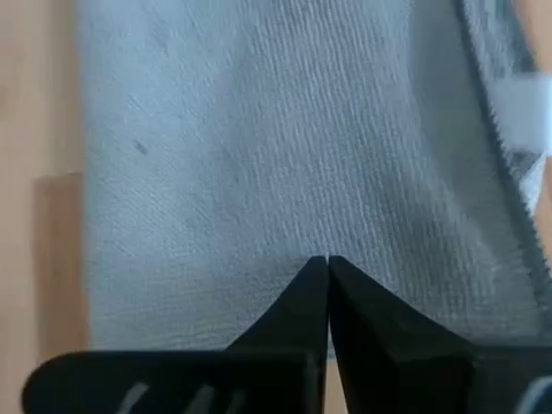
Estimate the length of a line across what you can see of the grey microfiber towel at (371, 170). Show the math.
Real size ≈ 15.3 cm
Endpoints: (86, 175), (539, 168)
Apparent size = √((539 − 86)² + (175 − 168)²) = 453 px
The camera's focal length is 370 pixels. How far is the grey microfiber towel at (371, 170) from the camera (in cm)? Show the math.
Depth = focal length × real size ÷ apparent size = 370 × 15.3 ÷ 453 = 12.5 cm
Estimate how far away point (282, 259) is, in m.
0.121
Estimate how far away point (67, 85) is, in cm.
14.2
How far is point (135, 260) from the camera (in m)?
0.127
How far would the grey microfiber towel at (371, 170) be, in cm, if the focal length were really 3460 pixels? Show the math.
Depth = focal length × real size ÷ apparent size = 3460 × 15.3 ÷ 453 = 116.9 cm
